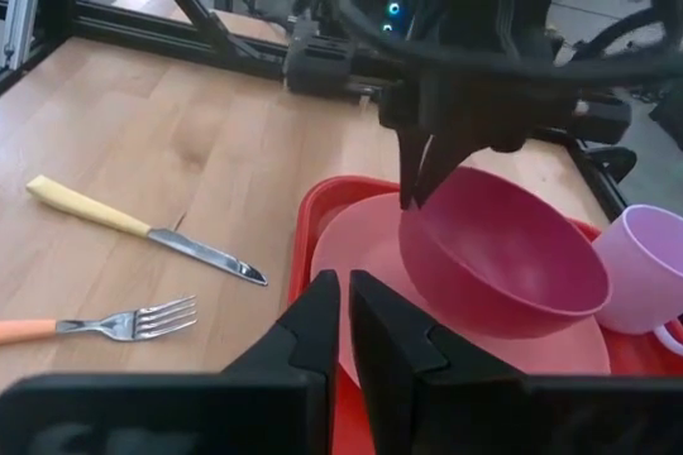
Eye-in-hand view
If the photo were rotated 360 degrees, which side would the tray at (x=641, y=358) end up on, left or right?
Right.
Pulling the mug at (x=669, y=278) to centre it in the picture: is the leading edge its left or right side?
Left.
